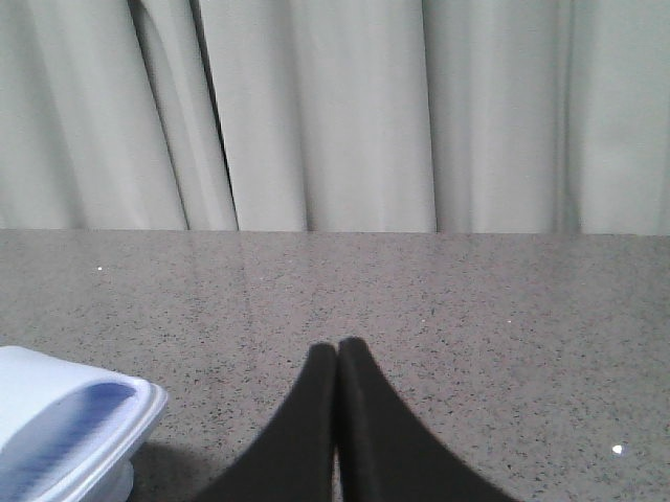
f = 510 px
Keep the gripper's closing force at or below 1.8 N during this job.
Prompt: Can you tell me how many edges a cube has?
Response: Twelve edges

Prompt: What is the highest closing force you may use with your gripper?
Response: You may use a closing force of up to 1.8 N.

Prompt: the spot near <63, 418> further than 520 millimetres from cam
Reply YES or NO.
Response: NO

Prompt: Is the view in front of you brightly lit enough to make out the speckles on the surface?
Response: Yes, clearly lit

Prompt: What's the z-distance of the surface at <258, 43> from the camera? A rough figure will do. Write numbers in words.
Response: Five hundred ninety-one millimetres

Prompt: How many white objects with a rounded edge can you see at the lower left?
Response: Just one

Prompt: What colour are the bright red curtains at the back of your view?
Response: Grey

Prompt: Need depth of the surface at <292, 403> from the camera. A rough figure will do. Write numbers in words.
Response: Eighty-seven millimetres

